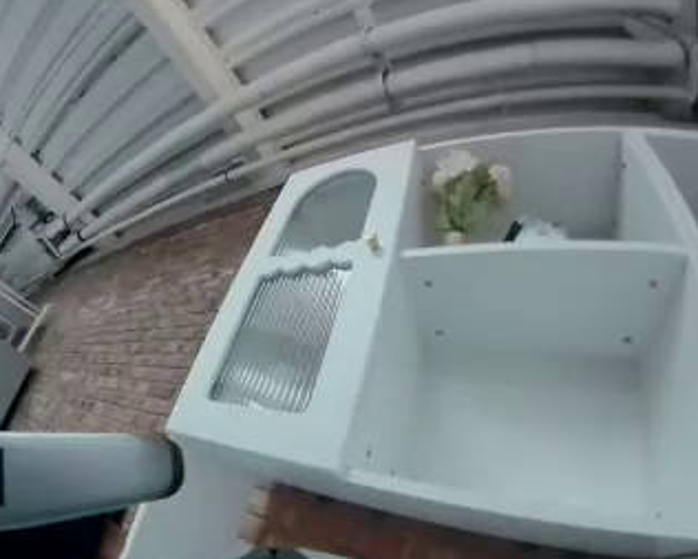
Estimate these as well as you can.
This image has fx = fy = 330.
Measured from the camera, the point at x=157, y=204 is 1.9 metres away.
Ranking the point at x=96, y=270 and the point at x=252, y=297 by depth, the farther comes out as the point at x=96, y=270.
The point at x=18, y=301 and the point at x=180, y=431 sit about 3.0 metres from each other.
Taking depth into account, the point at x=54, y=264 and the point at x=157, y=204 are 2.1 metres apart.
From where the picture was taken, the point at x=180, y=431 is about 0.4 metres away.
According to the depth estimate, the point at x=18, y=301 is 2.0 metres from the camera.
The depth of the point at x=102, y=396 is 1.1 metres.
